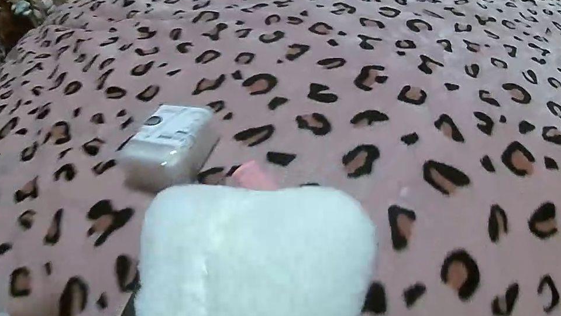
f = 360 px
**How wide is the small white box, so I know how far to open the claw? Tell me briefly.**
Around 0.090 meters across.

**closer one? the white fluffy pouch / the pink leopard-print bedspread at (395, 60)
Tell me briefly.**
The closer one is the white fluffy pouch.

**How far is the small white box at (174, 139) to the pink leopard-print bedspread at (395, 60)? Tell me briefly.**
Straight line: 0.258 meters.

